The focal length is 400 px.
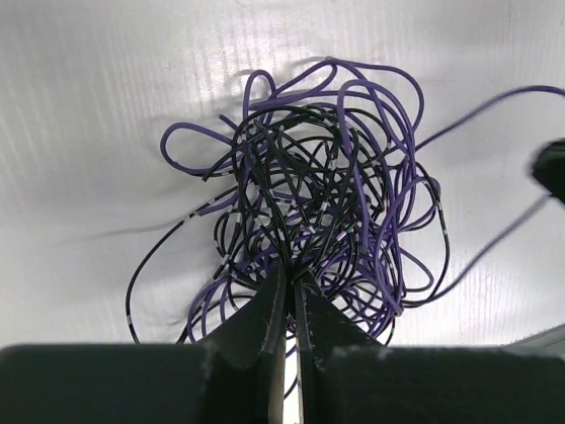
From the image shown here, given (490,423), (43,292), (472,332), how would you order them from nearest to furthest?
1. (490,423)
2. (43,292)
3. (472,332)

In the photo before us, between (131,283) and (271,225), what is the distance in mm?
65

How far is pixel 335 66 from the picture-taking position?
167 mm

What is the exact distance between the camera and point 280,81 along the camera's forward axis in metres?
0.163

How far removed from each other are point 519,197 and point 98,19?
225 millimetres

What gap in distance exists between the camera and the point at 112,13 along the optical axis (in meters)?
0.139

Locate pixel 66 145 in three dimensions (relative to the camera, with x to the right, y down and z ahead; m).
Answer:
(-0.080, -0.024, 0.145)

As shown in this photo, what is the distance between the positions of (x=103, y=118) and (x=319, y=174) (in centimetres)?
8.8

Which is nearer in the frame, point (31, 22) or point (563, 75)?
point (31, 22)

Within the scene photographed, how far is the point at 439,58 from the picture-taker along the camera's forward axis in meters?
0.182

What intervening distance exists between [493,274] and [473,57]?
0.417ft

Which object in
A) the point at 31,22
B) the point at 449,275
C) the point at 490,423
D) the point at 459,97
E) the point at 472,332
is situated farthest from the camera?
the point at 472,332

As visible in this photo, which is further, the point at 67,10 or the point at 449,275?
the point at 449,275

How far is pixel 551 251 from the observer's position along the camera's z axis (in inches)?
9.64

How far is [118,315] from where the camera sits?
0.169m

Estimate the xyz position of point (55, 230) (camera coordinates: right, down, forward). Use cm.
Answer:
(-8.8, 0.7, 15.2)

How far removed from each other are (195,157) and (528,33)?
0.568 feet

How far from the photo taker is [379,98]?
172mm

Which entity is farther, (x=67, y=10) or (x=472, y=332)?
(x=472, y=332)

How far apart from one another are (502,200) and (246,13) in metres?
0.168

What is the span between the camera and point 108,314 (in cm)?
16.7

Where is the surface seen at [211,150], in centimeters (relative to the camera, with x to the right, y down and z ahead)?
(-3.0, -2.5, 16.2)

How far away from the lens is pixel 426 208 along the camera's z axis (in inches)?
8.02
